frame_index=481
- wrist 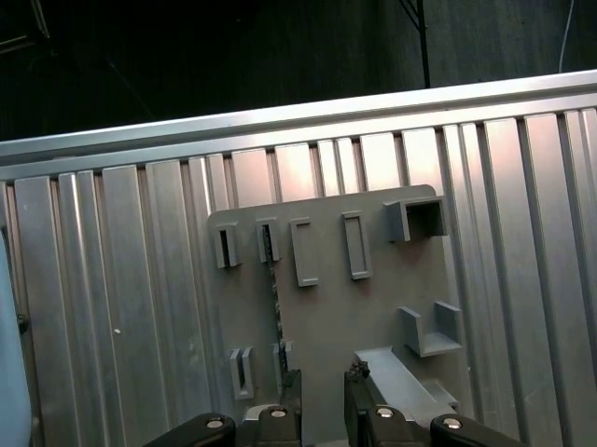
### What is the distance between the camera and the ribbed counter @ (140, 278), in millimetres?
332 millimeters

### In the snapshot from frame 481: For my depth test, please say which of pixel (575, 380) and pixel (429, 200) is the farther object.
pixel (575, 380)

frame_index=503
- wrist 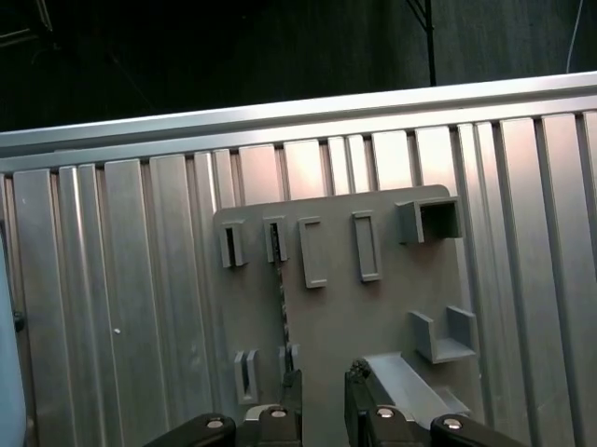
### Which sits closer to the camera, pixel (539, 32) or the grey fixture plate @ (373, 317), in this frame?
the grey fixture plate @ (373, 317)

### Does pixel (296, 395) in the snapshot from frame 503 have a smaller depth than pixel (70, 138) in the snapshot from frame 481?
yes

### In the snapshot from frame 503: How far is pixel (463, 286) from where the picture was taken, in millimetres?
330 millimeters

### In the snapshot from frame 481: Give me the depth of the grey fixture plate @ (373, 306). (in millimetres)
332 millimeters

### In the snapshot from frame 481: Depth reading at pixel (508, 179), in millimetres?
346 millimeters

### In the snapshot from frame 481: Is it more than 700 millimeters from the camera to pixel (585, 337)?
no

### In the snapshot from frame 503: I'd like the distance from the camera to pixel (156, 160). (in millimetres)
323 millimeters

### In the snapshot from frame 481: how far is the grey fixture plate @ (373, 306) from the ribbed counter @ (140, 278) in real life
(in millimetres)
211 millimeters

